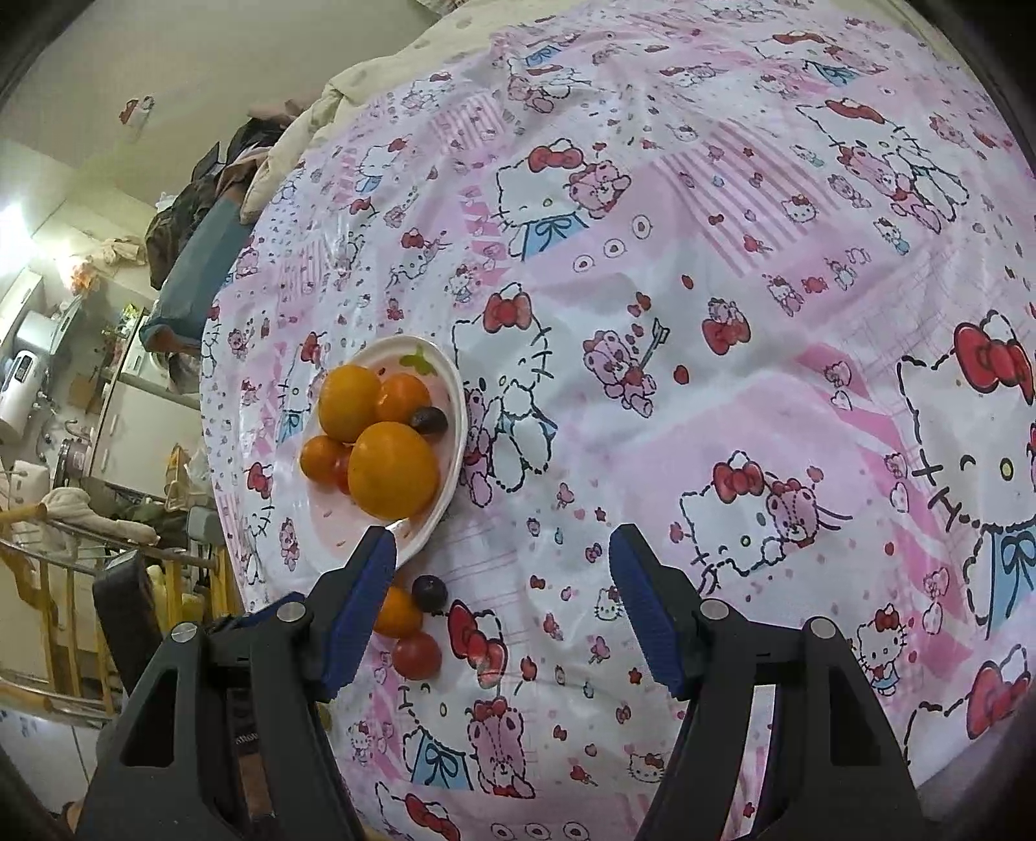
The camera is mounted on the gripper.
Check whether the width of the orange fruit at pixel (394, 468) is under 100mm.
Yes.
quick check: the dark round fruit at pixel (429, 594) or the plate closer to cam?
The dark round fruit.
